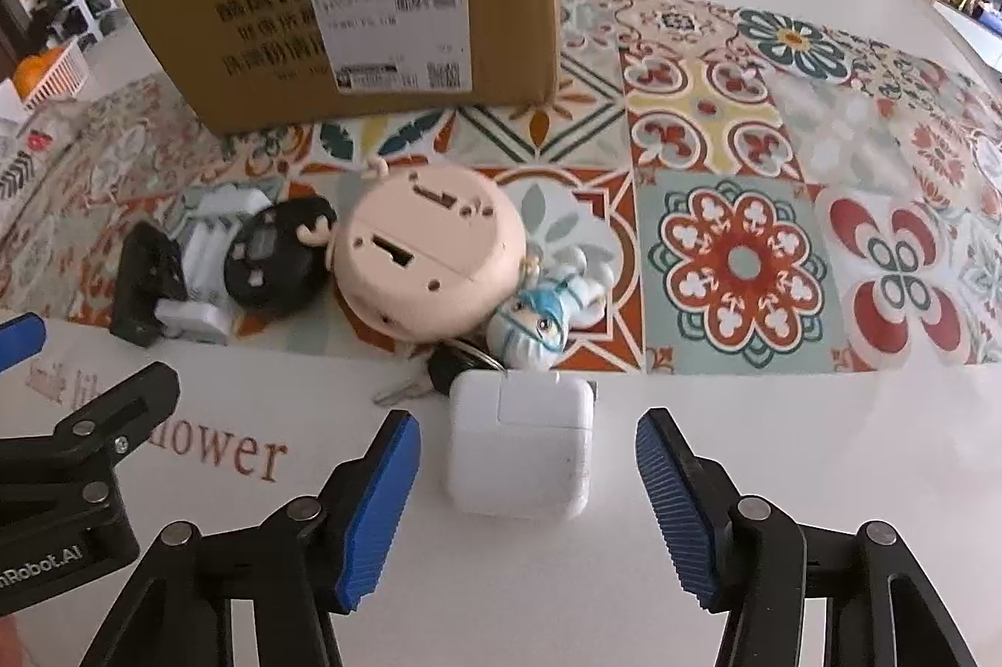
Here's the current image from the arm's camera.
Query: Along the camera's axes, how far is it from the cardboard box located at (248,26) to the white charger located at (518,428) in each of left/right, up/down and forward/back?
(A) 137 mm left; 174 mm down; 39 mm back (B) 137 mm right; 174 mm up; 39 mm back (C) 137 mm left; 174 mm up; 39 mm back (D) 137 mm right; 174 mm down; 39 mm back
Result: D
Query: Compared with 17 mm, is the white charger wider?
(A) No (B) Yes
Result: B
